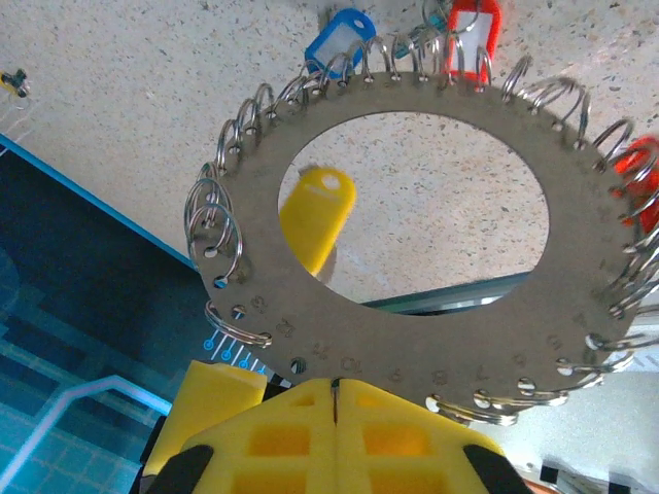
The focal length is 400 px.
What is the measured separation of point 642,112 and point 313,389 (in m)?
0.19

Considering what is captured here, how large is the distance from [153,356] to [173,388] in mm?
62

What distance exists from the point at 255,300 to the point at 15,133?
1.918 ft

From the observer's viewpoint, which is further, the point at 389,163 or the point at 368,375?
the point at 389,163

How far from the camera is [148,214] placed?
1.838ft

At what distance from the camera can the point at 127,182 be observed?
49.9cm

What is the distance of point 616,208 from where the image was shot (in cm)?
13.3

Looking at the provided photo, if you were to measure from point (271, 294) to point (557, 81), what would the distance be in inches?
6.10

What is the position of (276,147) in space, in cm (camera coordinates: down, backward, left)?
(-3.8, -14.9, 2.0)

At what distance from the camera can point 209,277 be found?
5.09 inches

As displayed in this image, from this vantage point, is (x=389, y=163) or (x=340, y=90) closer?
(x=340, y=90)

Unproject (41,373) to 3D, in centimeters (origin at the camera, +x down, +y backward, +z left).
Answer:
(17.8, -58.2, 42.3)

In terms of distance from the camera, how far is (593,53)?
16.7 cm

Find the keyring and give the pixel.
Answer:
(577, 257)

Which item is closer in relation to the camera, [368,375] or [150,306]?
[368,375]

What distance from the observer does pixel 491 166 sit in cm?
23.7

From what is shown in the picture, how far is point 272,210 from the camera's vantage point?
0.14 metres

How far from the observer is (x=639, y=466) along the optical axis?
53.3cm
